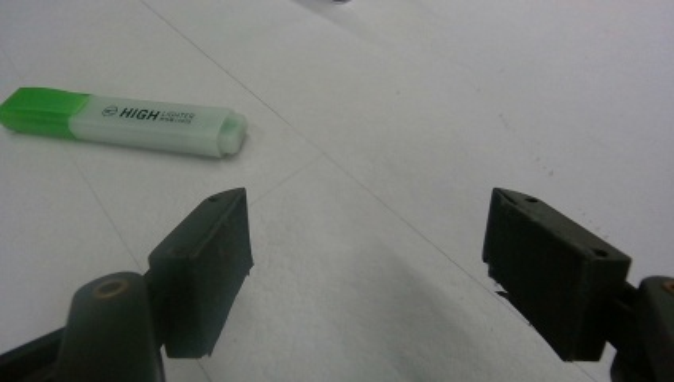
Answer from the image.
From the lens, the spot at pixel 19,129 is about 16.8 cm away.
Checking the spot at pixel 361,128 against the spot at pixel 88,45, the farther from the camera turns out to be the spot at pixel 88,45.
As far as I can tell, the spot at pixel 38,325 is 12.2 cm from the camera.
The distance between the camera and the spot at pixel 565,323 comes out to 7.1 cm.
